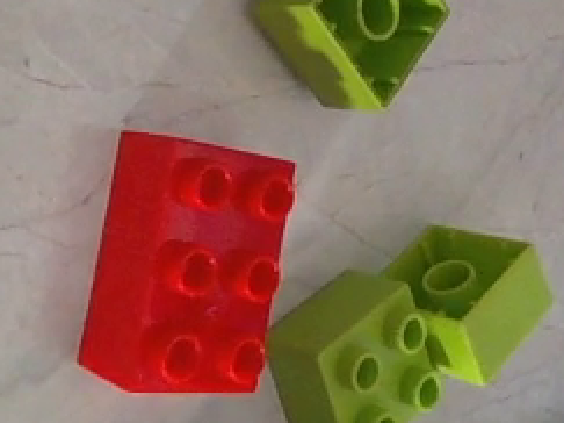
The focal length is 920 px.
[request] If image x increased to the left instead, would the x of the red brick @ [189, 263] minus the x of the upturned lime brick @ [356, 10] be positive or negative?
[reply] positive
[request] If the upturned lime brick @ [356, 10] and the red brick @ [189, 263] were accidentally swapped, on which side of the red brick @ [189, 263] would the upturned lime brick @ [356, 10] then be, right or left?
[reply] left
